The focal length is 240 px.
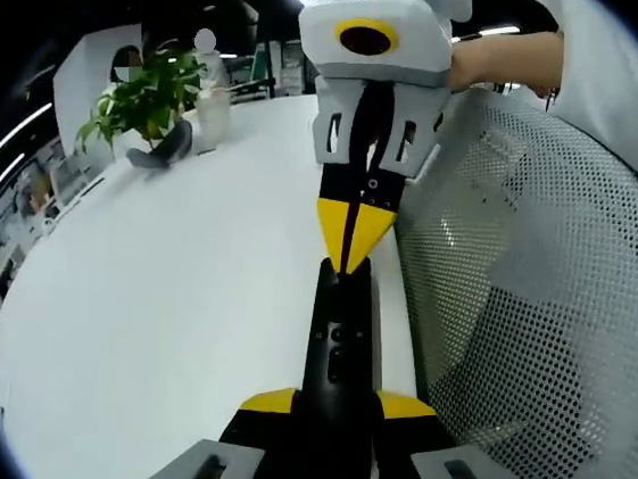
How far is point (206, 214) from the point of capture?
0.890 ft

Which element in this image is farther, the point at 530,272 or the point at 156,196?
the point at 156,196

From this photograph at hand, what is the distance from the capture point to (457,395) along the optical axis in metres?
0.114

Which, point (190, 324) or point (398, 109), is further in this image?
point (190, 324)

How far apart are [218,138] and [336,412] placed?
57.4cm

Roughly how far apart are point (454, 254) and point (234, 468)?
197 millimetres

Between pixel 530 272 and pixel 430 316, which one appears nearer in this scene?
pixel 530 272

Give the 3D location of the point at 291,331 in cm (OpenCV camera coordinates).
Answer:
(-1.9, 6.0, 14.9)

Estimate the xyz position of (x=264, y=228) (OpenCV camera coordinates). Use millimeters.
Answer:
(-55, -12, 237)

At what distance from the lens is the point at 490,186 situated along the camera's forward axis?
6.10 inches

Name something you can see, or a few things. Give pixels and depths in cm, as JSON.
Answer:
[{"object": "desk", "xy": [157, 308], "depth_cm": 16.8}]

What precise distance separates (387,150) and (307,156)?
280 millimetres

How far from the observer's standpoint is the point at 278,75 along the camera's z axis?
5272 millimetres

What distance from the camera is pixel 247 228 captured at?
0.240m

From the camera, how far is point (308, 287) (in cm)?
17.6

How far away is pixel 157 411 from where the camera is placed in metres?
0.102

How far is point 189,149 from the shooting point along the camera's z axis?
489mm

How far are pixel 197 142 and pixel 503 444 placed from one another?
0.678m
